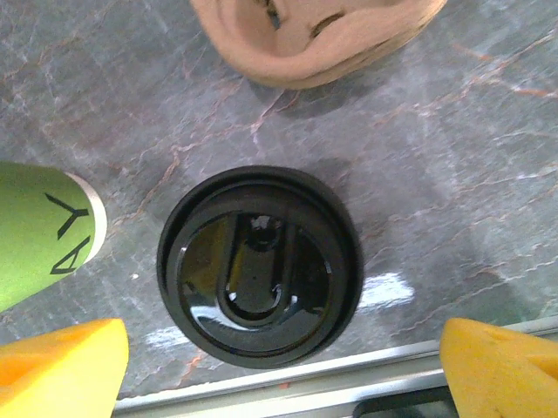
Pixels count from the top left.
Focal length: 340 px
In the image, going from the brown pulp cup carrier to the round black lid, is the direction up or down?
down
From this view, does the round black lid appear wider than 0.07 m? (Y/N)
Y
